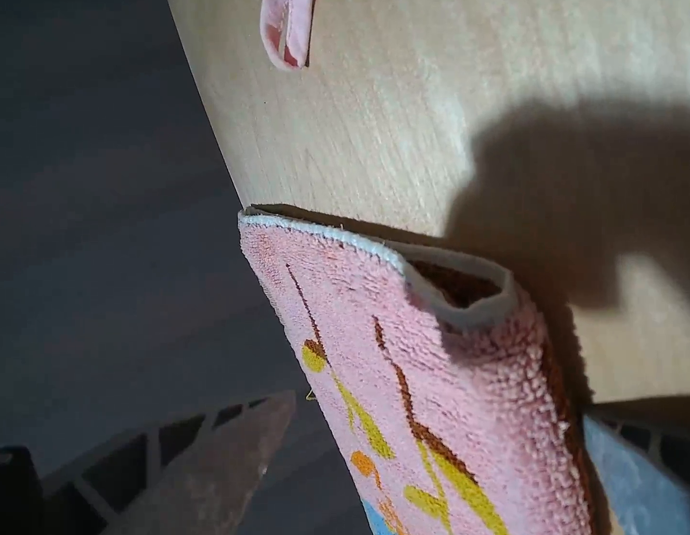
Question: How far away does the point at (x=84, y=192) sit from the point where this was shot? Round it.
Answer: Roughly 79 centimetres.

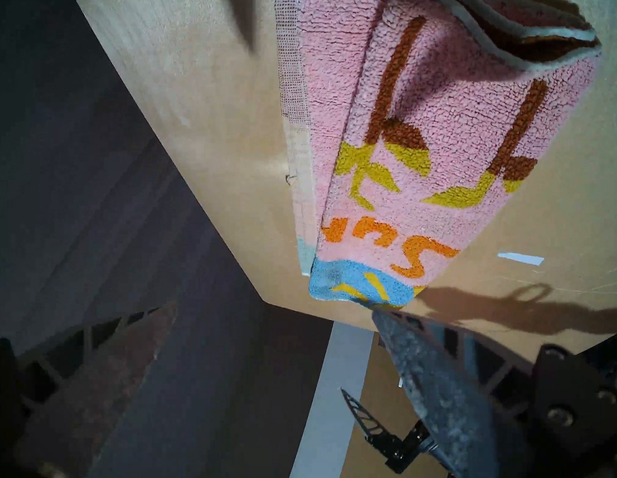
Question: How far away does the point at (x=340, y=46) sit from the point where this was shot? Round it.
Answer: Roughly 15 centimetres.

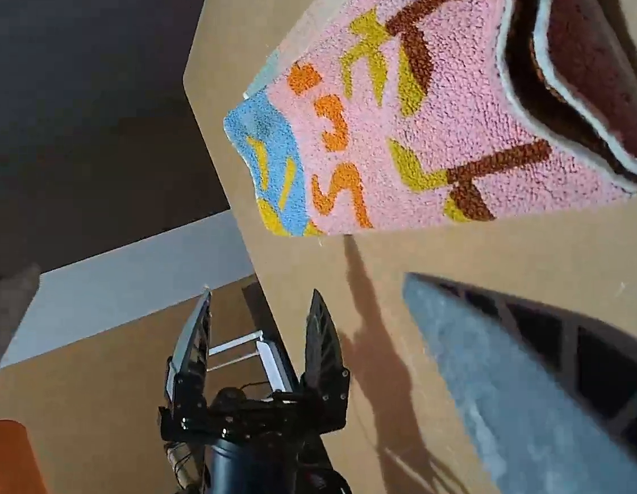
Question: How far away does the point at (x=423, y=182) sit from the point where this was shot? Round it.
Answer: Roughly 29 centimetres.

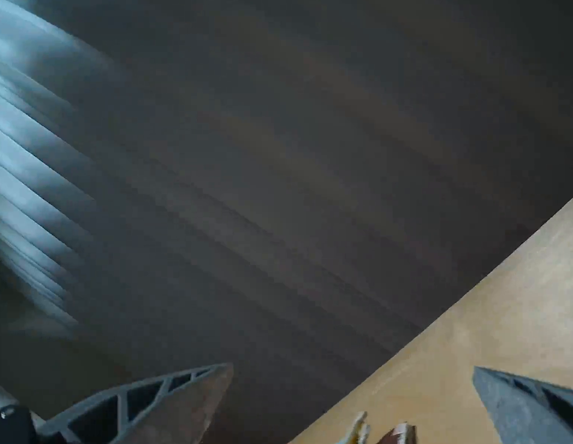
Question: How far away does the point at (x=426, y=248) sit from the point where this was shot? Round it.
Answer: Roughly 95 centimetres.

